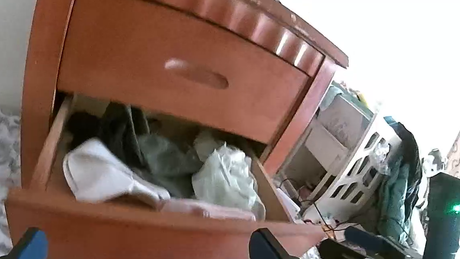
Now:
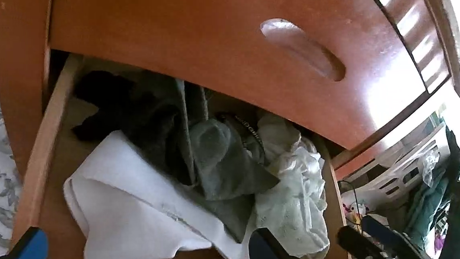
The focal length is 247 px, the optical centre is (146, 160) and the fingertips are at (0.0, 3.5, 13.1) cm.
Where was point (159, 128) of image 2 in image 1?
[116, 130]
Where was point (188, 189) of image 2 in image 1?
[140, 171]
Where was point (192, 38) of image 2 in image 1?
[129, 78]
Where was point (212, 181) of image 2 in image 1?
[155, 163]
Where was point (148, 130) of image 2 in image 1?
[110, 132]
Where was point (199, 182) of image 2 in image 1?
[146, 162]
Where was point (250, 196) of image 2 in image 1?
[187, 177]
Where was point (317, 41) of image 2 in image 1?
[203, 67]
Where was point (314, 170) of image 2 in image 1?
[238, 159]
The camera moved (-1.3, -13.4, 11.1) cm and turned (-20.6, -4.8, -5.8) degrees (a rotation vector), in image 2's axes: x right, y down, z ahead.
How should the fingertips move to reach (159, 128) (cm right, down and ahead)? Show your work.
Same point in image 1: (116, 130)
Lens distortion: small
Corrected for the turn = (116, 130) rotated by (20.6, 4.8, 5.8) degrees = (143, 30)
Disparity in y = 30 - 128 = -98 px
Pixels from centre = 30 - 160 = -130 px
Depth = (focal length * move down - pixels from centre * move ahead) / disparity = (247 * (-13.4) - (-130) * 11.1) / (-98) = (-3309.8 - (-1443)) / (-98) = -1866.8 / (-98) = 19.0 cm
Right of the camera = (x - centre x) * depth / focal length = (159 - 146) * 19.0 / 247 = 1.0 cm
Down from the camera = (y - centre y) * depth / focal length = (128 - 160) * 19.0 / 247 = -2.5 cm
Offset = (right, down, depth) - fingertips = (1.0, -2.5, 19.0) - (0.0, 3.5, 13.1) = (1.0, -6.0, 5.9) cm
Between the fingers? no
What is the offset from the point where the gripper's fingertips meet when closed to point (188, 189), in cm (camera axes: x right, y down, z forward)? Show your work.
Same point in image 1: (140, 171)
Lens distortion: small
Corrected for the turn = (140, 171) rotated by (20.6, 4.8, 5.8) degrees = (165, 80)
Disparity in y = 80 - 189 = -109 px
Pixels from centre = 80 - 160 = -80 px
Depth = (focal length * move down - pixels from centre * move ahead) / disparity = (247 * (-13.4) - (-80) * 11.1) / (-109) = (-3309.8 - (-888)) / (-109) = -2421.8 / (-109) = 22.2 cm
Right of the camera = (x - centre x) * depth / focal length = (188 - 146) * 22.2 / 247 = 3.8 cm
Down from the camera = (y - centre y) * depth / focal length = (189 - 160) * 22.2 / 247 = 2.6 cm
Offset = (right, down, depth) - fingertips = (3.8, 2.6, 22.2) - (0.0, 3.5, 13.1) = (3.8, -0.9, 9.1) cm
Between the fingers? no
